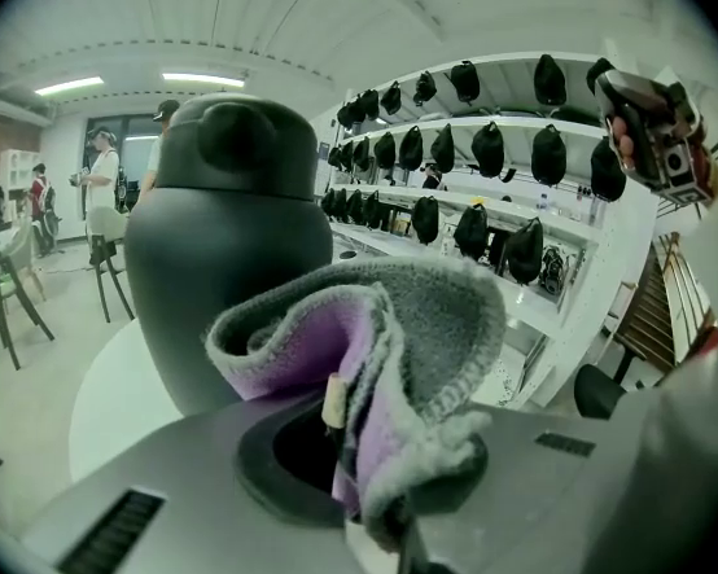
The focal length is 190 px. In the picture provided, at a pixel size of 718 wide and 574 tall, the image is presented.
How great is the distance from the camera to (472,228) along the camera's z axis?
80.1 centimetres

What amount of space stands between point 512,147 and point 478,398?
1309 millimetres

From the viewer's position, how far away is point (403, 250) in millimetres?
1253

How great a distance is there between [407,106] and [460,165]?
72.3 centimetres

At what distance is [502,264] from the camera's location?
2304mm

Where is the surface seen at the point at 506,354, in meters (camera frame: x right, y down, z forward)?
(1.029, 0.472, 1.148)

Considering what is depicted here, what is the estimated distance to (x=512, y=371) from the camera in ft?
3.276

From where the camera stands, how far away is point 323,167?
466.6 centimetres

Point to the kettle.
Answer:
(226, 242)

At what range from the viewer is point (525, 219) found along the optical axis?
69.5cm

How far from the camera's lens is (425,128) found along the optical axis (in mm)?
940

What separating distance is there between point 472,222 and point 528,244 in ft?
0.855

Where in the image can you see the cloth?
(427,344)

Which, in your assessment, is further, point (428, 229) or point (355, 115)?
point (355, 115)

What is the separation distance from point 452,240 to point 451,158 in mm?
433

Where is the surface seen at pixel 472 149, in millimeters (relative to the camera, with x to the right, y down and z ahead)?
(534, -641, 729)

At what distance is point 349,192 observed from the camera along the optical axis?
155.9cm
